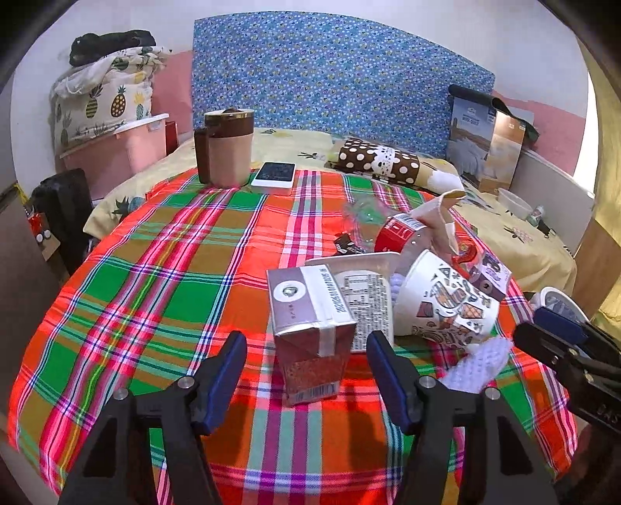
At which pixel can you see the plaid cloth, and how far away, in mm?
(155, 295), 187 mm

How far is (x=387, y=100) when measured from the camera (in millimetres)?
1079

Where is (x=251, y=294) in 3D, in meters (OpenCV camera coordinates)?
(-0.049, 0.018, 0.204)

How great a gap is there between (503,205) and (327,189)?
3.605ft

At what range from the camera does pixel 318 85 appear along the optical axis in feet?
3.412

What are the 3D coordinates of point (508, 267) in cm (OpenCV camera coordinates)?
(65.8, -1.7, 58.1)

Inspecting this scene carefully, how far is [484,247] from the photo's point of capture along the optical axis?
0.312m

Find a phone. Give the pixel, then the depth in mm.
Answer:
[273, 177], 393 mm

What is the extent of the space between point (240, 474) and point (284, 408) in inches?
2.09

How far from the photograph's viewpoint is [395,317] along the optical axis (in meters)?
0.170

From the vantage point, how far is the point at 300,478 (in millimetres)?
97

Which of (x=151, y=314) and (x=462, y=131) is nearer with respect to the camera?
(x=151, y=314)

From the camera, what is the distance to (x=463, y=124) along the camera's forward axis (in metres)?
0.968

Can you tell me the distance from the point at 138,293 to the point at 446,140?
1.708 m

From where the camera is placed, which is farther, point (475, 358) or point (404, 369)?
point (475, 358)

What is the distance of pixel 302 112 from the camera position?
3.781 feet

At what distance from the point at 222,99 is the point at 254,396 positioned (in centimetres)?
150.7

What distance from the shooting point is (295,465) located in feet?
0.341

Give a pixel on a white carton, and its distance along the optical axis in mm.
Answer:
(365,299), 143 mm

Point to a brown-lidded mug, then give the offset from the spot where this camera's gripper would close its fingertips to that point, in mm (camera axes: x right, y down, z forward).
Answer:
(225, 152), offset (-131, -227, 200)

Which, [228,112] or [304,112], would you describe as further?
[304,112]
